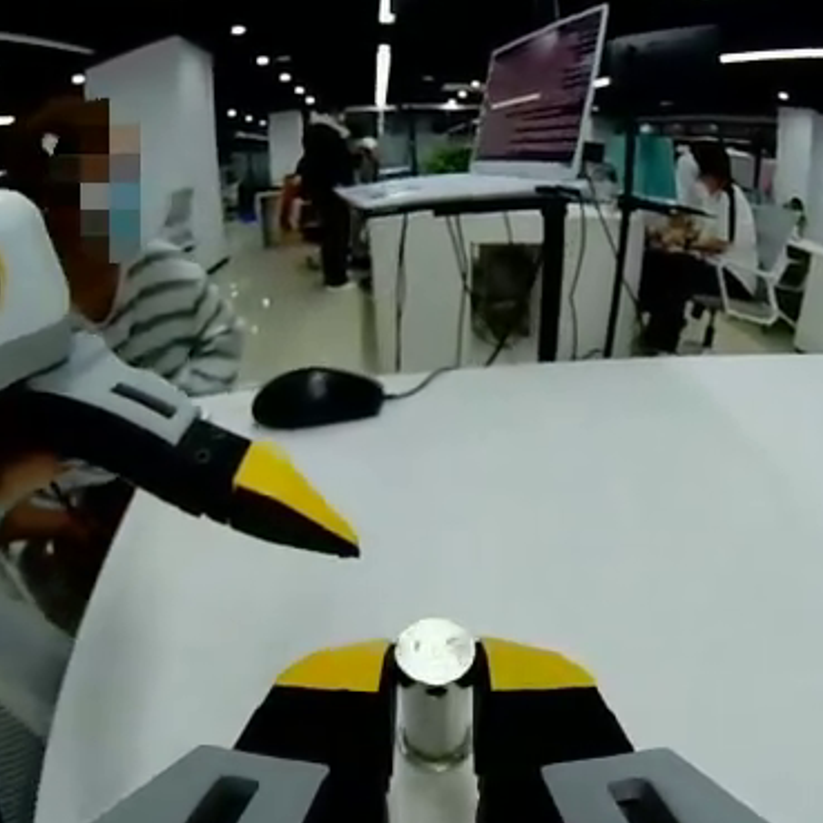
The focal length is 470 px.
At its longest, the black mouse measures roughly 0.109 metres.
